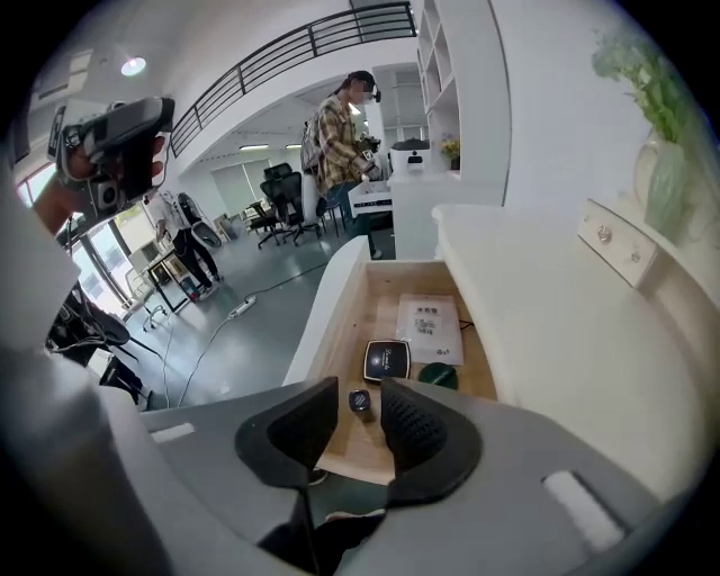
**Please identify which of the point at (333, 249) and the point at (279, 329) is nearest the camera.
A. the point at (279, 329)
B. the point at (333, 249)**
A

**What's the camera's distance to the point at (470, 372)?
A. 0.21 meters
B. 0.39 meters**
A

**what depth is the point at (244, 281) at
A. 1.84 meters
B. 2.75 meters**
A

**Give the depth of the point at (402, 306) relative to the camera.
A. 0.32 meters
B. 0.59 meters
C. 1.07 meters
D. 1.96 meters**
A

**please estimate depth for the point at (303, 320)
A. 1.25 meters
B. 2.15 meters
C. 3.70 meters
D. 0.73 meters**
A

